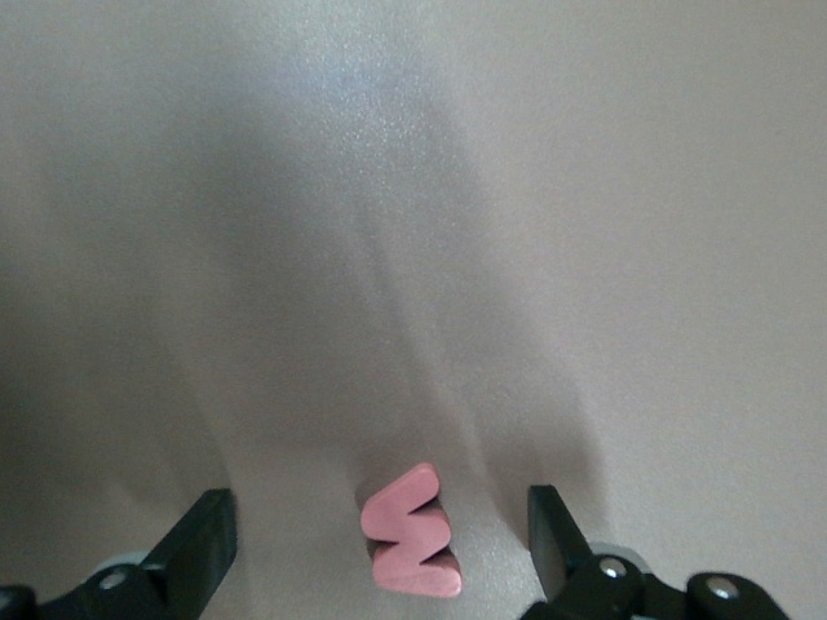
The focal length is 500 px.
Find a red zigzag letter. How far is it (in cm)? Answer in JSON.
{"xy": [408, 567], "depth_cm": 13.6}
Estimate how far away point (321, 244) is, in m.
0.15
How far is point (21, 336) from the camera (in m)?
0.15
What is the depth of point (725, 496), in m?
0.15
